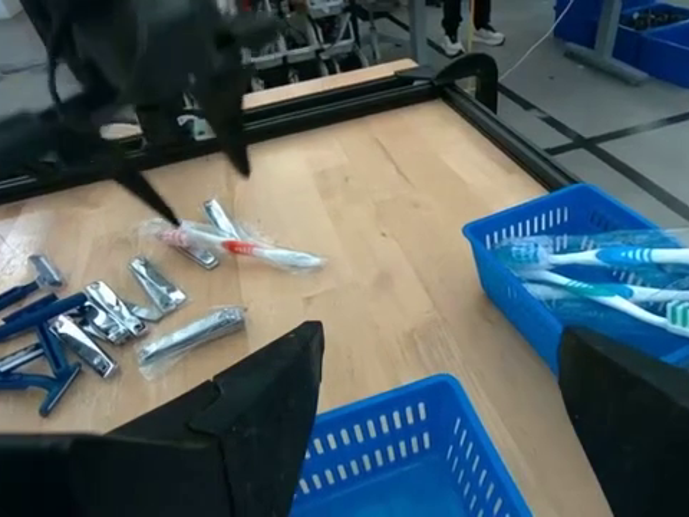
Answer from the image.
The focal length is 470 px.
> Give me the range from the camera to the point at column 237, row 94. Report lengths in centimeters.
About 30.4 centimeters from the camera.
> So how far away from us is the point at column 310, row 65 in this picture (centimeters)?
It's 221.0 centimeters away.
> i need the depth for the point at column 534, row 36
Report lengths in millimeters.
Approximately 3179 millimeters.
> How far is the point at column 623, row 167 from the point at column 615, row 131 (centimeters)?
Straight line: 34.5 centimeters.
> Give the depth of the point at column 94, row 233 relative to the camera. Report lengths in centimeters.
The camera is 51.0 centimeters from the point at column 94, row 233.
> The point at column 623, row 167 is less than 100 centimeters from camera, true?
no
